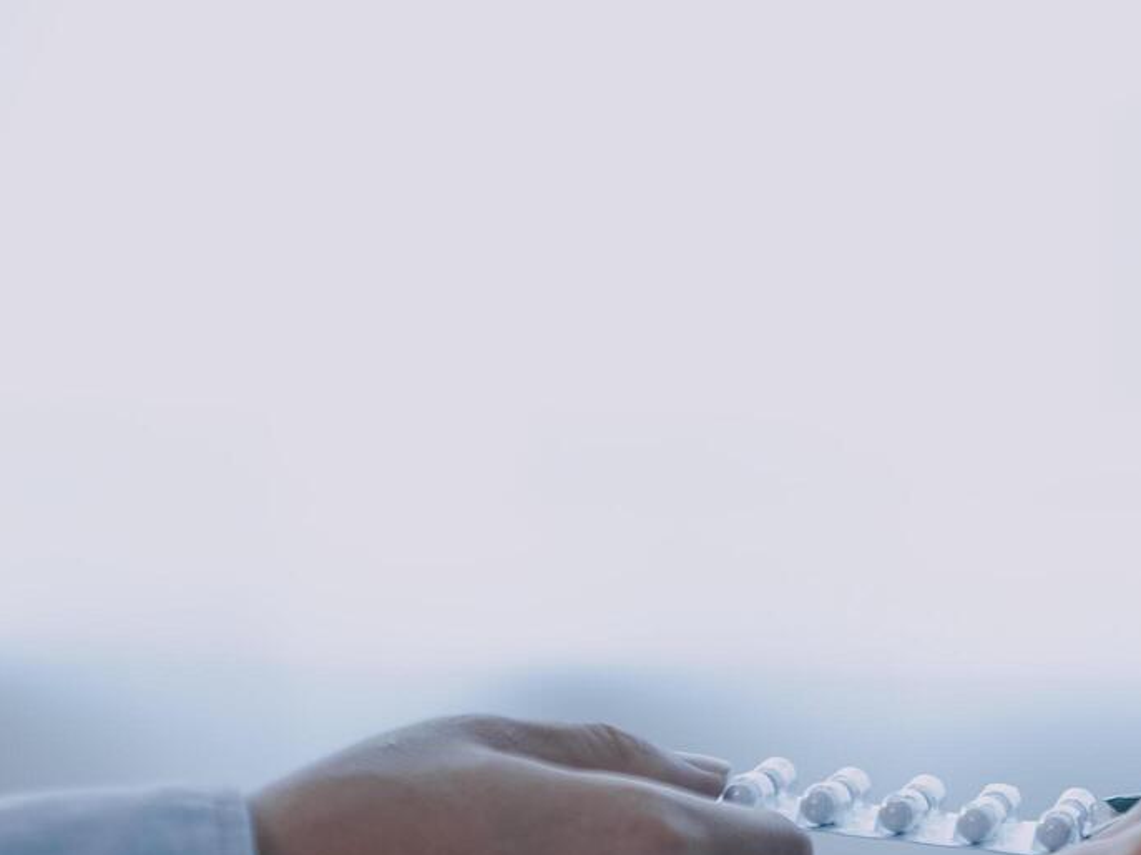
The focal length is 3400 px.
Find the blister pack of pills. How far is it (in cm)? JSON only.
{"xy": [920, 811], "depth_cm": 65.8}
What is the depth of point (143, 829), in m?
0.60
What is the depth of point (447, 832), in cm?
61.8
